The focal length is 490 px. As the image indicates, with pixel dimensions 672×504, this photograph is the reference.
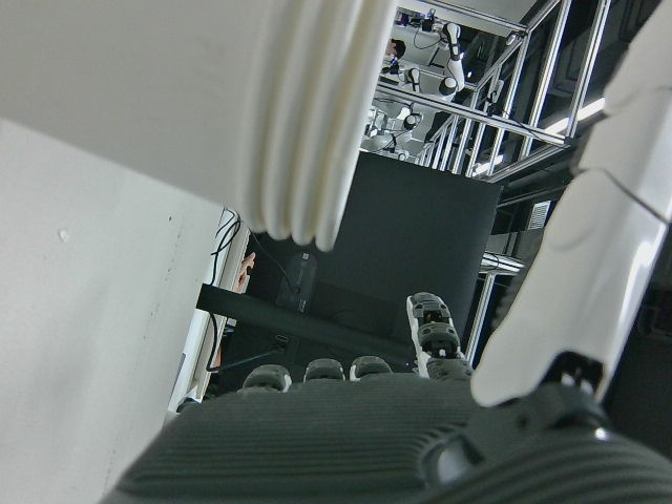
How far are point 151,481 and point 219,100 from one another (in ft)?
0.27

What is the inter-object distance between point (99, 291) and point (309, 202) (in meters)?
0.21

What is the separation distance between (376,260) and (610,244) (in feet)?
2.04

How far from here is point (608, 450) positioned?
0.217 ft

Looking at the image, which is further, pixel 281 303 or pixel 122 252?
pixel 281 303

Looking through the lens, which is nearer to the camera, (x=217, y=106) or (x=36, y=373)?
(x=217, y=106)

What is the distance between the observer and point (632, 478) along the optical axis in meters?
0.06

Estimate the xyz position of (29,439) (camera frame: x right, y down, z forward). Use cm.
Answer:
(-16.0, 9.6, 25.2)

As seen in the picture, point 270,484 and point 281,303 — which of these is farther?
point 281,303

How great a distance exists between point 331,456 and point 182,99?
0.292ft

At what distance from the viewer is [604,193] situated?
0.253 feet

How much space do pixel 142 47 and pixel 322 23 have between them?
0.151 ft

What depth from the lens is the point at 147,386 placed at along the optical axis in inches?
16.72

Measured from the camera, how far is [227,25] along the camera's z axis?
107mm

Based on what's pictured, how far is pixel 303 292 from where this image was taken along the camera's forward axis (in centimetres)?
70.0

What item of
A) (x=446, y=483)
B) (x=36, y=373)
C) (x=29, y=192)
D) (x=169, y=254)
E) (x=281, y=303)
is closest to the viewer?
(x=446, y=483)

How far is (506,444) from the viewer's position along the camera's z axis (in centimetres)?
7.4

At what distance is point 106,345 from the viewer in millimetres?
315

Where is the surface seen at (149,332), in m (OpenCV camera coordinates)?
(-0.152, 0.062, 0.393)

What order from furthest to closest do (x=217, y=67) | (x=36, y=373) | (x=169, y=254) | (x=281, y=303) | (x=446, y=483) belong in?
1. (x=281, y=303)
2. (x=169, y=254)
3. (x=36, y=373)
4. (x=217, y=67)
5. (x=446, y=483)

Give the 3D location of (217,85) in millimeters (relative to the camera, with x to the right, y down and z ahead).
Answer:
(-28, -40, 114)

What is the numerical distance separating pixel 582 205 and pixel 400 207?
632mm

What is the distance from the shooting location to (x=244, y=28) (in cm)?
10.6
